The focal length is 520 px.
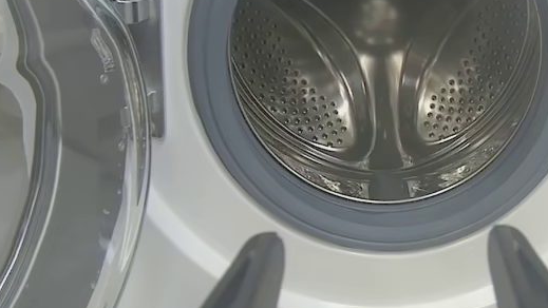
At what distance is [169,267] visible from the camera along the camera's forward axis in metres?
0.490

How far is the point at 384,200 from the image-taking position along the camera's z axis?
48.1 centimetres

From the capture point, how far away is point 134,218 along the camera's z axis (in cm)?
29.8

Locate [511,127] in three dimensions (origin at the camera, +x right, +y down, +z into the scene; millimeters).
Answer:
(208, -24, 426)

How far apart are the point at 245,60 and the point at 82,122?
183 mm

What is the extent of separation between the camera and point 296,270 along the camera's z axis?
0.499m

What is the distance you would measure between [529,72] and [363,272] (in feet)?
0.794

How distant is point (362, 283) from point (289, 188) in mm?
121

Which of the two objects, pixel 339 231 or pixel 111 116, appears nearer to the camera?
pixel 111 116

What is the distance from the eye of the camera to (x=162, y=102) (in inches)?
17.00

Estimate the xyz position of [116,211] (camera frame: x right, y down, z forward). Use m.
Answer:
(-0.080, 0.030, 0.297)

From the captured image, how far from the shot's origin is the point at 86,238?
1.050 feet

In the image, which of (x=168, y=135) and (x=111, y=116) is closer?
(x=111, y=116)

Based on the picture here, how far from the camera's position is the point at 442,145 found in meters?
0.465

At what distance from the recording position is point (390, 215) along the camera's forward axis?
475mm

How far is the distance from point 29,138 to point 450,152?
327mm

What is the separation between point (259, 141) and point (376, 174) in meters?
0.115

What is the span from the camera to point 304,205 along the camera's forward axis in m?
0.472

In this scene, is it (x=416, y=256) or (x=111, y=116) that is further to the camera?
(x=416, y=256)

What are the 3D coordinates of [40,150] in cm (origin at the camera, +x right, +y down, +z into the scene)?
(-12.4, -0.2, 31.8)

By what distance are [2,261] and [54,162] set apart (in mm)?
67
